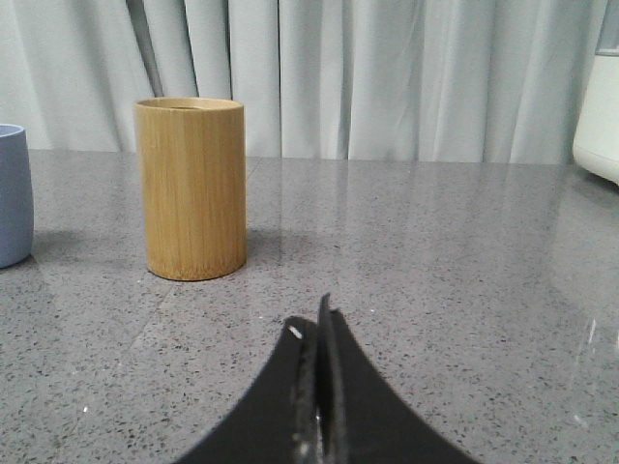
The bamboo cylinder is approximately 7.6 cm in width.
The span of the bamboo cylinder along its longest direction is 15.0 cm.
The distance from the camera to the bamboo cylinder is 33.1 cm.
